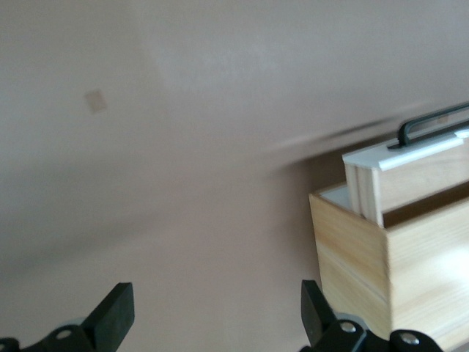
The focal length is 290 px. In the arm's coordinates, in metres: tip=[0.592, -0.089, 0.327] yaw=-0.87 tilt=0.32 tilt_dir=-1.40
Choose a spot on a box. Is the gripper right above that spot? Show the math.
Box: pixel (363, 248)
Where the gripper would land: (174, 170)
Error right in the picture ≈ 0.269 m
Error up in the picture ≈ -0.118 m
Picture right, in the arm's axes = (cos(yaw), sin(yaw)) = (cos(-0.87), sin(-0.87)) = (0.645, -0.764)
Picture up, in the arm's axes = (-sin(yaw), cos(yaw)) = (0.764, 0.645)
Move = error right × picture right + error up × picture up = 0.269 × (0.645, -0.764) + (-0.118) × (0.764, 0.645) = (0.083, -0.282) m
Goal = tip + move = (0.592, -0.089) + (0.083, -0.282) = (0.675, -0.371) m
Length of the move = √(0.083² + (-0.282)²) = 0.294 m
Lined up (within 0.02 m)? 0.294 ≥ 0.02, so no
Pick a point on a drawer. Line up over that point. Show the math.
Drawer: pixel (406, 158)
Where the gripper would land: (174, 170)
Error right in the picture ≈ 0.289 m
Error up in the picture ≈ 0.031 m
Picture right, in the arm's axes = (cos(yaw), sin(yaw)) = (cos(-0.87), sin(-0.87)) = (0.645, -0.764)
Picture up, in the arm's axes = (-sin(yaw), cos(yaw)) = (0.764, 0.645)
Move = error right × picture right + error up × picture up = 0.289 × (0.645, -0.764) + 0.031 × (0.764, 0.645) = (0.210, -0.201) m
Goal = tip + move = (0.592, -0.089) + (0.210, -0.201) = (0.802, -0.290) m
Length of the move = √(0.210² + (-0.201)²) = 0.291 m
Already lined up (within 0.02 m)? 0.291 ≥ 0.02, so no
